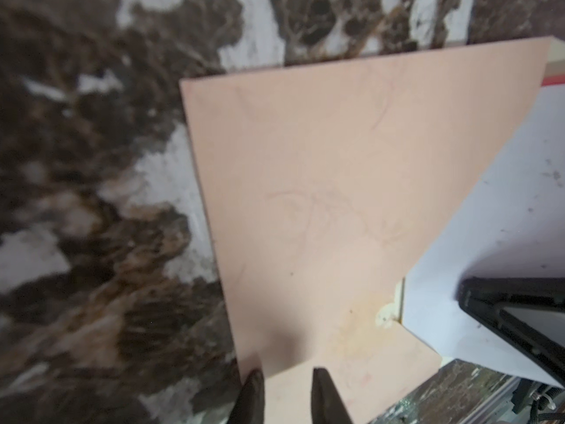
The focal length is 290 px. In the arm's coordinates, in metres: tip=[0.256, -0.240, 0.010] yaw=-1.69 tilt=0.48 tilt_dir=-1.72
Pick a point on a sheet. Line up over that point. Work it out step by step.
Sheet: pixel (553, 215)
Where the gripper would land: (276, 372)
Offset right in the picture ≈ 0.105 m
Offset up in the picture ≈ 0.039 m
Picture right, in the arm's axes = (cos(yaw), sin(yaw)) = (cos(-1.69), sin(-1.69)) = (-0.119, -0.993)
Picture up, in the arm's axes = (-sin(yaw), cos(yaw)) = (0.993, -0.119)
Move = offset right * picture right + offset up * picture up = 0.105 * (-0.119, -0.993) + 0.039 * (0.993, -0.119) = (0.026, -0.109) m
New position = tip + move = (0.256, -0.240) + (0.026, -0.109) = (0.282, -0.349) m
Length of the move = sqrt(0.026^2 + (-0.109)^2) = 0.112 m
Lined up already (within 0.02 m)? 0.112 >= 0.02, so no
